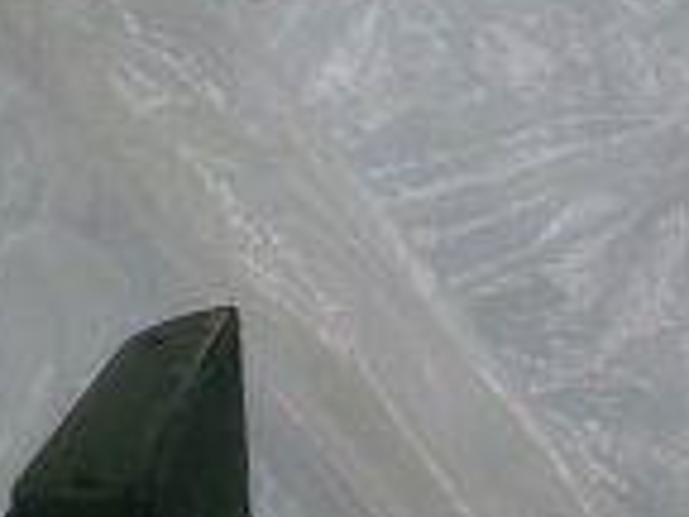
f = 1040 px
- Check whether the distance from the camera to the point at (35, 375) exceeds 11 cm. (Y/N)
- Y
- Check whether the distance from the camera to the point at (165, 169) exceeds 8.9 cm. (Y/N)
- Y
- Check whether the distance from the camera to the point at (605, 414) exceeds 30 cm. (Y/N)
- N
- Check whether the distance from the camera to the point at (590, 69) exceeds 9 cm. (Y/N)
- Y
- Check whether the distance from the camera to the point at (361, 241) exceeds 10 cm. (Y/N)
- Y
